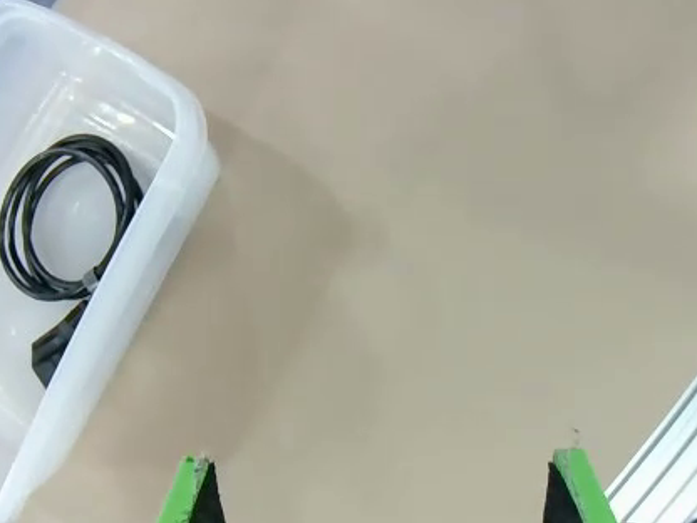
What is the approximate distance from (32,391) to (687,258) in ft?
1.69

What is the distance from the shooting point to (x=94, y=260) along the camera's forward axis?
0.43m

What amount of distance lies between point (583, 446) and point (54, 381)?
1.167 feet

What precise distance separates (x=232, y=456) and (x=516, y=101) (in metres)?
0.33

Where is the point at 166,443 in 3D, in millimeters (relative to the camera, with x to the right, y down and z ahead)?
(-139, 135, 431)

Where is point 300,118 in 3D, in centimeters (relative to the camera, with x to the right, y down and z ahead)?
(-3.5, -10.4, 43.1)

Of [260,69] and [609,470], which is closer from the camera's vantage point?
[609,470]

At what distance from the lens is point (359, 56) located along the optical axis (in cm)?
42.9

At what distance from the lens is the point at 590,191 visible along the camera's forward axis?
40.5cm

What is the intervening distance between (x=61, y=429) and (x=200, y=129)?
0.22 metres

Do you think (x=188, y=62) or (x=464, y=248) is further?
(x=188, y=62)

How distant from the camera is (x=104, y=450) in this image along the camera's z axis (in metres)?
0.44

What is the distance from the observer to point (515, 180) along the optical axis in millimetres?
411

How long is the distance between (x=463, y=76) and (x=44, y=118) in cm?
32.7

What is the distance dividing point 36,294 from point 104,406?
103mm

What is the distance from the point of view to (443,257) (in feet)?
1.36

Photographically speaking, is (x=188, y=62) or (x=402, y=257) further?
(x=188, y=62)

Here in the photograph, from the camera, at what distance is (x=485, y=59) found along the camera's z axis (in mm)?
418

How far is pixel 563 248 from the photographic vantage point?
1.328 ft

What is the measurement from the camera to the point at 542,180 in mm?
409

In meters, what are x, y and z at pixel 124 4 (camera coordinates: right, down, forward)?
(-0.188, -0.217, 0.455)
